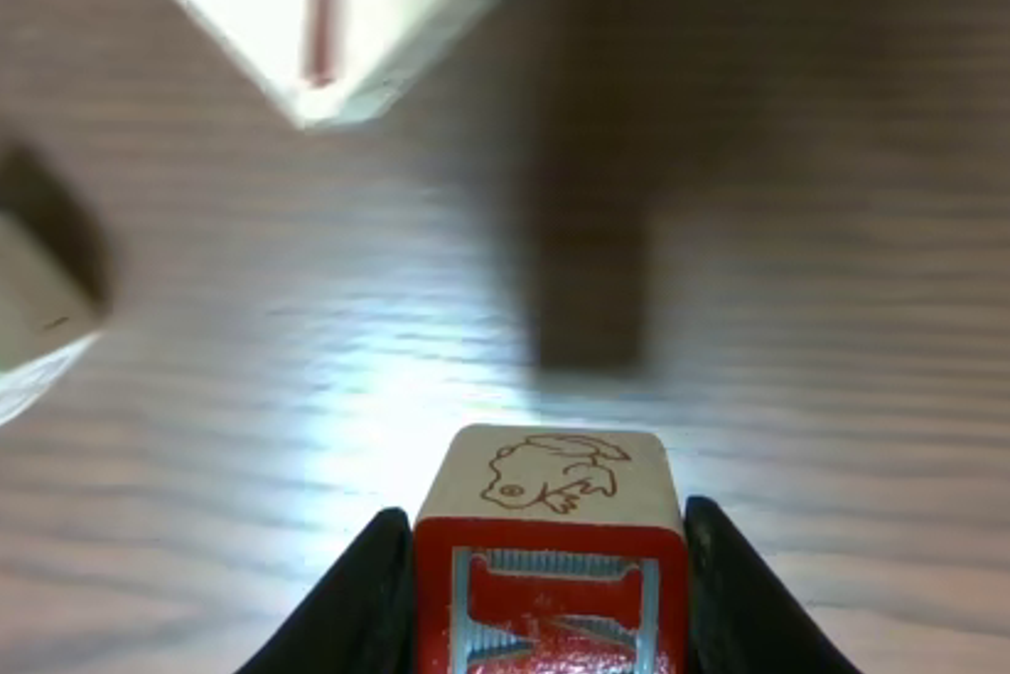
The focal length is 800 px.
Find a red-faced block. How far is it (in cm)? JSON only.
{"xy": [549, 527], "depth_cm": 8.0}
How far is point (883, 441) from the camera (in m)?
0.146
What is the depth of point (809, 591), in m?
0.154
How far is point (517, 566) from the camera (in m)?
0.080
